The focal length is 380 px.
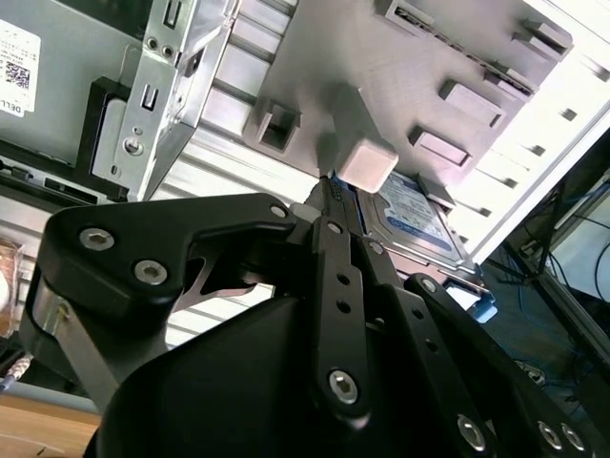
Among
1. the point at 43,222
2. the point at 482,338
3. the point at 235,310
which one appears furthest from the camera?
the point at 235,310

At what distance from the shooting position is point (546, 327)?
1688 millimetres

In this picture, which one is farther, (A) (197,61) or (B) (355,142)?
(A) (197,61)

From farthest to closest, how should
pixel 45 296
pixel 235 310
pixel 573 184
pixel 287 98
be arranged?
1. pixel 573 184
2. pixel 235 310
3. pixel 287 98
4. pixel 45 296

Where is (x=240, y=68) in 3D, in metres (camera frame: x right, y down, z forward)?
(-0.054, -0.135, 0.321)

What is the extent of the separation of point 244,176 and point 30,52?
0.723 ft

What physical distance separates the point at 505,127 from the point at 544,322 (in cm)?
168.1

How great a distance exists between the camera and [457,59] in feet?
1.025

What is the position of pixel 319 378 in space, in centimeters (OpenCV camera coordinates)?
(0.3, 2.7, 6.6)

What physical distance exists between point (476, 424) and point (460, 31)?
0.315 m

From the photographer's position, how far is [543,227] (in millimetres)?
1304

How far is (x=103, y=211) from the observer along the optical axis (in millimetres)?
85

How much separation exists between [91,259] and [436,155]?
32.9 cm

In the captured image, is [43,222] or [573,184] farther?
[573,184]

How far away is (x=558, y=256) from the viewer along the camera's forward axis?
1.305 m

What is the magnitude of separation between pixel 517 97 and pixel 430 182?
103mm

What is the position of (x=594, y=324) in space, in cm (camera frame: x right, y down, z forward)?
(79.5, 27.1, 102.2)

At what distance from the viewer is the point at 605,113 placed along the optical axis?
34.8cm

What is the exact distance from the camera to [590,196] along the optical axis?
1064 mm

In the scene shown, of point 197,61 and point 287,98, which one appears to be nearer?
point 197,61

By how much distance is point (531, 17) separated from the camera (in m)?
0.296

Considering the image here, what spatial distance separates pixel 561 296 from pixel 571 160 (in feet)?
2.912

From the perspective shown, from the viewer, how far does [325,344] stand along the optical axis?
73 mm
